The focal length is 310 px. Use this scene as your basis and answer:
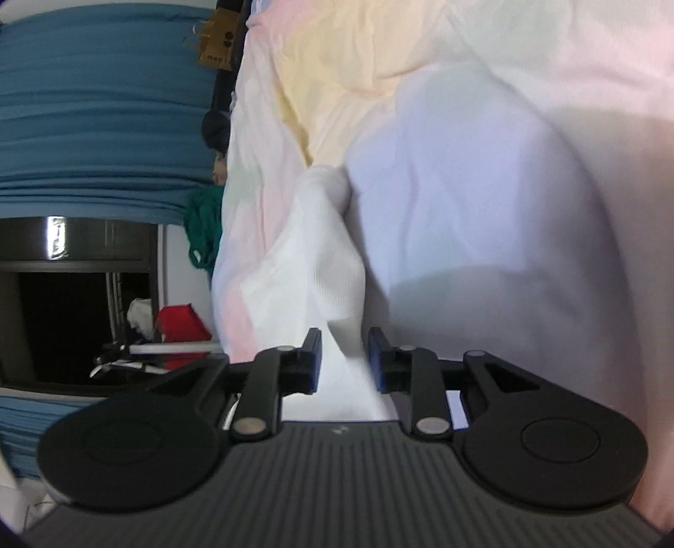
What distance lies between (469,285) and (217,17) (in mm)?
1829

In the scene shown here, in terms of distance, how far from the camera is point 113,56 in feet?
3.809

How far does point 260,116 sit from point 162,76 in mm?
1548

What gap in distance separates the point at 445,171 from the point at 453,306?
0.240ft

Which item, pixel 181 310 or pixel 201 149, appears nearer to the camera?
pixel 181 310

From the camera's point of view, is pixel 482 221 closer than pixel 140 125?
Yes

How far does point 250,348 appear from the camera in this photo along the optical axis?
1.571 feet

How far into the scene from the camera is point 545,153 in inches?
4.36

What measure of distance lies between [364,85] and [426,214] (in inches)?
5.36

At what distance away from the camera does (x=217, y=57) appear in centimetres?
128.8

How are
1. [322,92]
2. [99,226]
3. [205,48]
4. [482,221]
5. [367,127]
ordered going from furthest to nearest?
[99,226], [205,48], [322,92], [367,127], [482,221]

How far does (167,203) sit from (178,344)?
0.802 meters

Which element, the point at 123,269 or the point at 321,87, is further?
the point at 123,269

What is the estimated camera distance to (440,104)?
16.2 cm

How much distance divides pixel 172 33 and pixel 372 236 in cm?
208.6

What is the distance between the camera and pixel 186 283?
66.60 inches

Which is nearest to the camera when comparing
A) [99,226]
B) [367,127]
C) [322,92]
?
[367,127]

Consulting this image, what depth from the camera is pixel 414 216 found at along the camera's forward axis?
0.591 feet

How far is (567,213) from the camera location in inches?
4.12

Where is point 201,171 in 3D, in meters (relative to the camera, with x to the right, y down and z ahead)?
(-0.796, -0.514, 1.583)

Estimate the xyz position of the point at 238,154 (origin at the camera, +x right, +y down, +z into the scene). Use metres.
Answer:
(-0.195, -0.203, 0.537)

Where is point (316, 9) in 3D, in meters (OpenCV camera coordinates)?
(-0.034, -0.319, 0.298)

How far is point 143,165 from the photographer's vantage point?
141.0cm
